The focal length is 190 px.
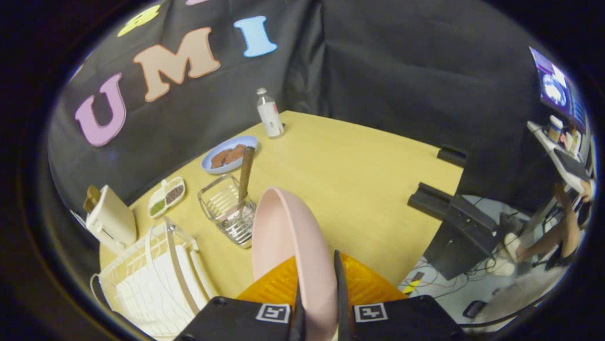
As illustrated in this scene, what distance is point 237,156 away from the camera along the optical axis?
56.3 centimetres

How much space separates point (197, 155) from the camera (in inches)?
32.71

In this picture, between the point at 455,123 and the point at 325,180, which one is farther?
the point at 455,123

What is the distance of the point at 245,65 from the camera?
76.5 centimetres

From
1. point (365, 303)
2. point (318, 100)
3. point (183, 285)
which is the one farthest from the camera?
point (318, 100)

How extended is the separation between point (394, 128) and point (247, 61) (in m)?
0.901

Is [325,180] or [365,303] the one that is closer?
[365,303]

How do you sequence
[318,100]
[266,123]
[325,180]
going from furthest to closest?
[318,100], [266,123], [325,180]

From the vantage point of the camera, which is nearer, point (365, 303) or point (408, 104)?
point (365, 303)

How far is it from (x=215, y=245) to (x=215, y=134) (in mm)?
696

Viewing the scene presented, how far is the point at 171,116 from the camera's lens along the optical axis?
2.164 ft

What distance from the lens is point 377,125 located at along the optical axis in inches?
41.34

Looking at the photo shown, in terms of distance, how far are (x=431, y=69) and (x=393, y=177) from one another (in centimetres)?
75.3

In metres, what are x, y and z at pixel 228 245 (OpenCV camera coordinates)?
(-0.144, 0.157, 0.312)

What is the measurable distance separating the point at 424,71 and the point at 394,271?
960 mm

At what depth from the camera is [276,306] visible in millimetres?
61

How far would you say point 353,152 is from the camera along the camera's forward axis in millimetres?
469

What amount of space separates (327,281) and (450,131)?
99.0 cm

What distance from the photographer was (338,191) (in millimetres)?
367

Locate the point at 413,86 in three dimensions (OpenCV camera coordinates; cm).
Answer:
(53.8, -50.2, 73.9)

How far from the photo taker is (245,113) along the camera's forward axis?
89.2 cm

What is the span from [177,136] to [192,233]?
60.4cm

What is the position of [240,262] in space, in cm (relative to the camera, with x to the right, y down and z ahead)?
(-11.3, 17.6, 27.7)
